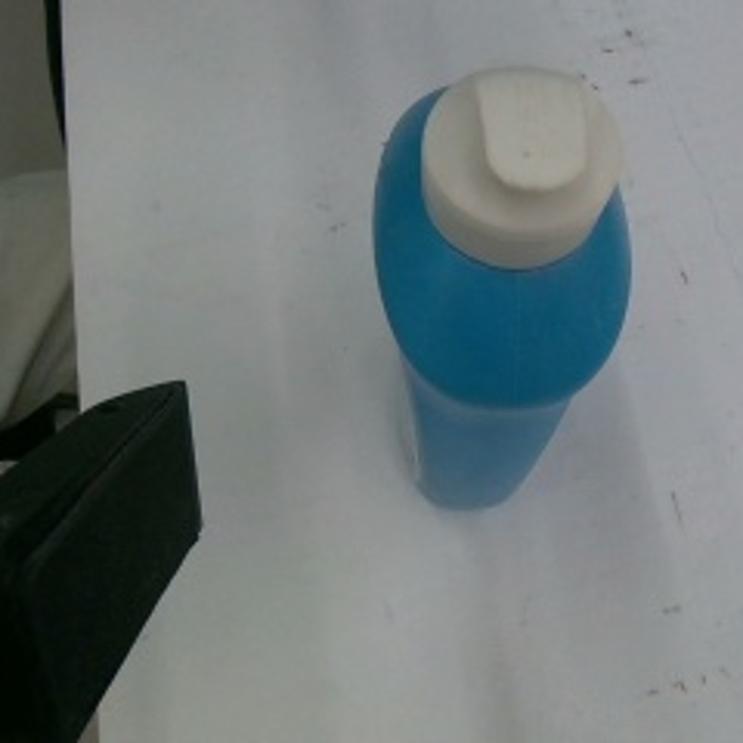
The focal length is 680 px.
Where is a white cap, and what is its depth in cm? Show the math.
Pixel: (521, 137)
Edge pixels: (422, 168), (620, 168)
Size in the image = 620 - 422 = 198 px
True size: about 3.1 cm
Depth = focal length * true size / size in the image = 680 * 3.1 / 198 = 10.6 cm
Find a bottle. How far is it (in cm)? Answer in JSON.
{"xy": [496, 202], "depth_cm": 10.1}
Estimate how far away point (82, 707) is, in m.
0.068
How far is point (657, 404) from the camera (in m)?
0.291
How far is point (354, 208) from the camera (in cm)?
31.8
